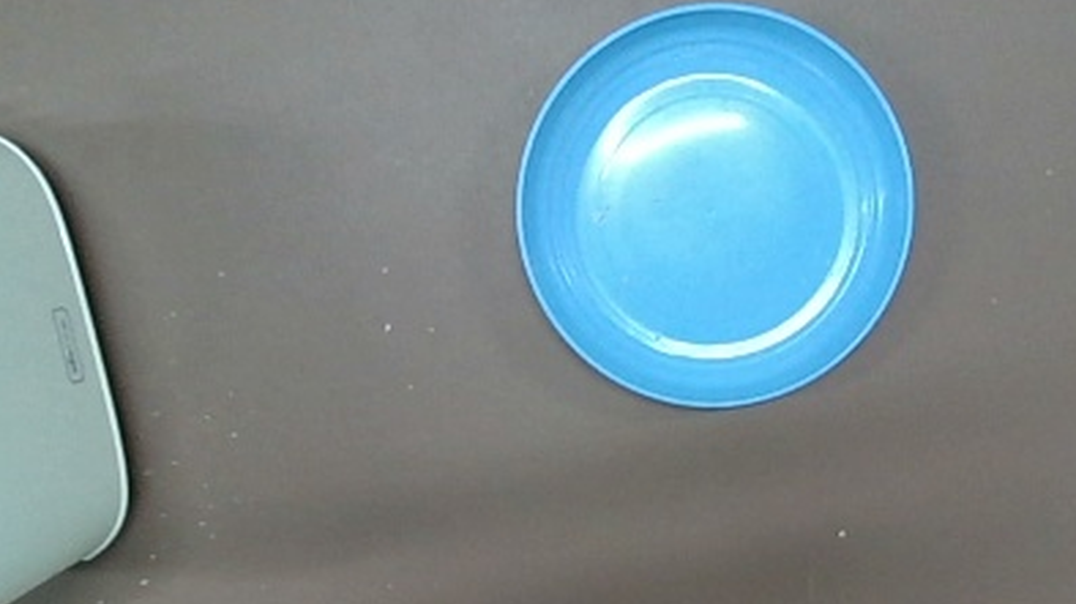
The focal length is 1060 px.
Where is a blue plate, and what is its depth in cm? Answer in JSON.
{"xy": [714, 187], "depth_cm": 54.2}
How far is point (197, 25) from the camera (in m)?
0.53
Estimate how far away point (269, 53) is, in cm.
53.6
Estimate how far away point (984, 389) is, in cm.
57.3
